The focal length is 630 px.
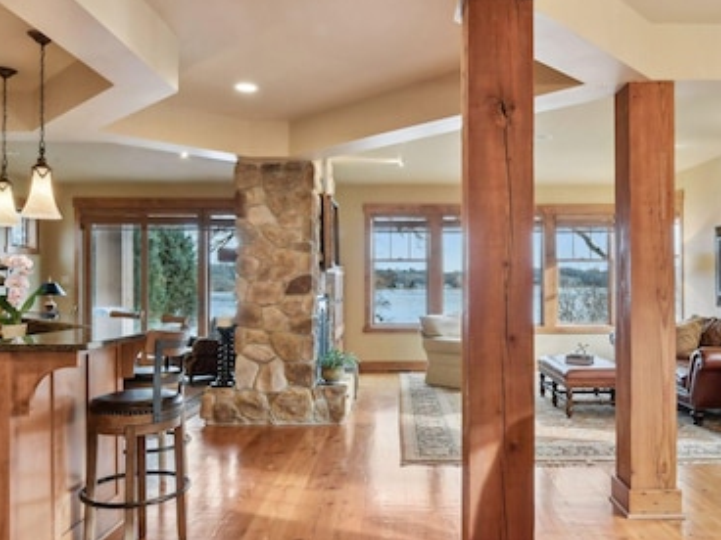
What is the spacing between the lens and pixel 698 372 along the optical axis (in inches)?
197

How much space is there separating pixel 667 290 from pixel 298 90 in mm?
2720

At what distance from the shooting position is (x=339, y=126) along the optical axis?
15.9 feet

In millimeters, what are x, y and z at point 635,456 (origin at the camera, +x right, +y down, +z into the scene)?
(1410, 957, 3127)

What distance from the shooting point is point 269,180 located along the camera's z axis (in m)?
5.48

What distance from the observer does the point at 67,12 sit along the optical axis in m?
2.54

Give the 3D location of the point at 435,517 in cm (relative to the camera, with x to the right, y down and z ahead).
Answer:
(39, 127, 322)

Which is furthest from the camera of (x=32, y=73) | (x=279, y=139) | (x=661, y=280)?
(x=279, y=139)

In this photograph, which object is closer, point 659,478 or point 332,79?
point 659,478

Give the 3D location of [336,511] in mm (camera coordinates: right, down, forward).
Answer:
(-122, 1283, 3365)

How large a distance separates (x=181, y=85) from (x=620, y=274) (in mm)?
3037

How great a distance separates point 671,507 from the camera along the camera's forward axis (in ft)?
10.2

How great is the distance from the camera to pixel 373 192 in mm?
8720

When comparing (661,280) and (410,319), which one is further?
(410,319)

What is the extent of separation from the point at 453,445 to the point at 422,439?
0.98ft

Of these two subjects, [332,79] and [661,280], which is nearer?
[661,280]

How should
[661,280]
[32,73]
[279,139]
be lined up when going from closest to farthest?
[661,280] → [32,73] → [279,139]

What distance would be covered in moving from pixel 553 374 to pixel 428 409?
126 centimetres

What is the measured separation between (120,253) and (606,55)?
746cm

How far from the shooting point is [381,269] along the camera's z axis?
875 cm

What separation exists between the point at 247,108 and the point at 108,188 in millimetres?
4610

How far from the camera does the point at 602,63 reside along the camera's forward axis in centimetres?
298

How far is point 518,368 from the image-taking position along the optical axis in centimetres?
226
